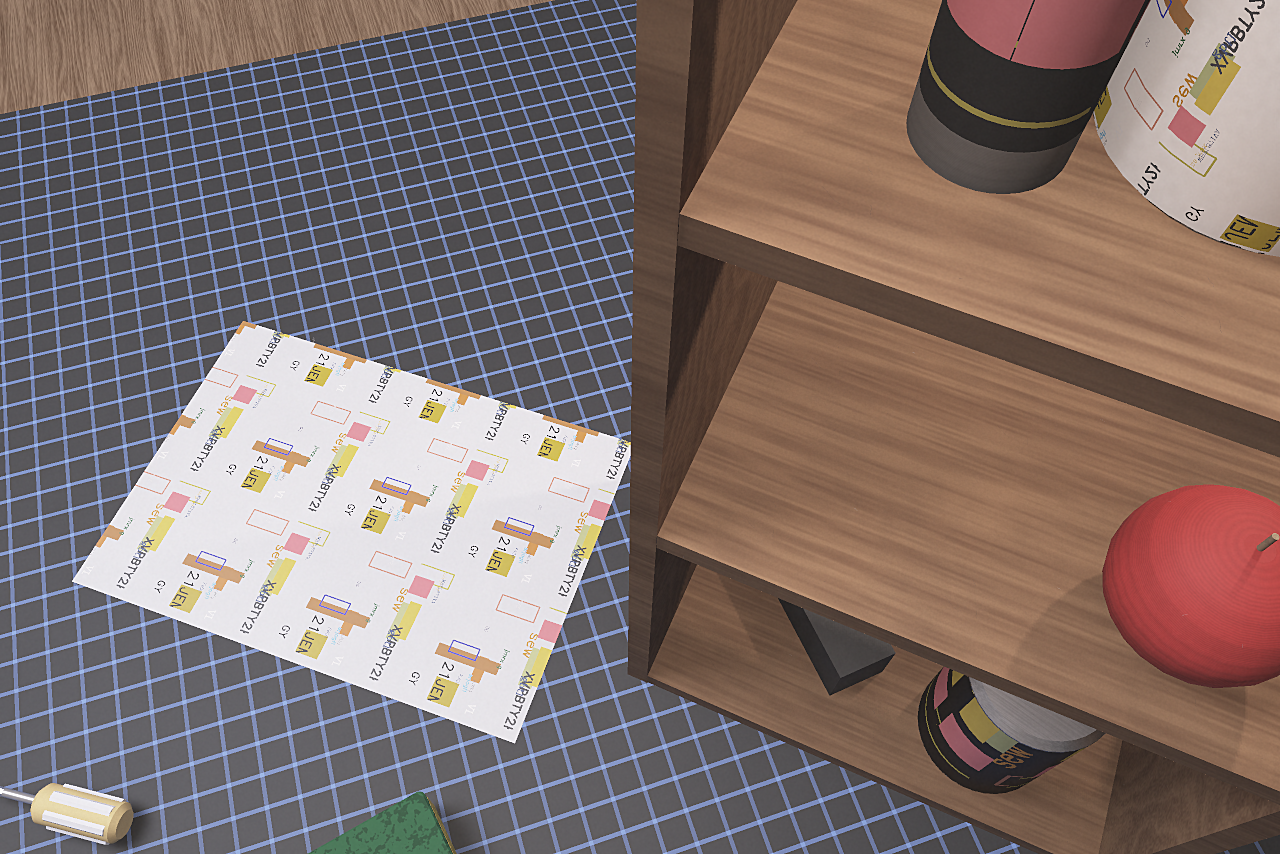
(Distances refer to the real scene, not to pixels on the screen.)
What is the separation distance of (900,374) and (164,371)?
1.686 ft

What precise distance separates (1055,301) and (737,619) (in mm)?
411

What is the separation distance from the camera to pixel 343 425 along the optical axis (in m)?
0.715

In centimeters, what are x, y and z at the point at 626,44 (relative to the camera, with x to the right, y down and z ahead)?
(-1.2, -32.6, 90.4)

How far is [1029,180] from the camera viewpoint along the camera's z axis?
271 mm

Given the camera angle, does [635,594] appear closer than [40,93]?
Yes

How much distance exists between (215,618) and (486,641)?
16.7cm

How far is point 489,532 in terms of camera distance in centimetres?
67.8

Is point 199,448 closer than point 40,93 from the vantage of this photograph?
Yes

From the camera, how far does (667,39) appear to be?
22.4cm

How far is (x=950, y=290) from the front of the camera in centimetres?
25.9

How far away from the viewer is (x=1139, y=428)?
1.556 ft

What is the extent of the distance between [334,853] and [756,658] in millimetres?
255

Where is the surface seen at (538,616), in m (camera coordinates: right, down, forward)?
(-0.062, 0.116, 0.651)

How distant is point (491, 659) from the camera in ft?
2.090

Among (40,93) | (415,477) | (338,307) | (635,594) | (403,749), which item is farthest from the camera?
(40,93)

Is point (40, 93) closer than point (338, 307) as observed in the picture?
No

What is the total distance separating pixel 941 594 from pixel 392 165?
57.9 cm

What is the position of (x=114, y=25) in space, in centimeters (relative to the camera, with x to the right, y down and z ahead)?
(-93.0, -71.0, 187.4)

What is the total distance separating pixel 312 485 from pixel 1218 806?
0.536 metres

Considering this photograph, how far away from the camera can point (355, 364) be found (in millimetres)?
740

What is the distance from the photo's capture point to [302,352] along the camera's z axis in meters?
0.744

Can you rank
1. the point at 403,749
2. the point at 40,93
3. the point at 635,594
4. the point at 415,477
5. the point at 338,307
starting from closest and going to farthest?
the point at 635,594 → the point at 403,749 → the point at 415,477 → the point at 338,307 → the point at 40,93
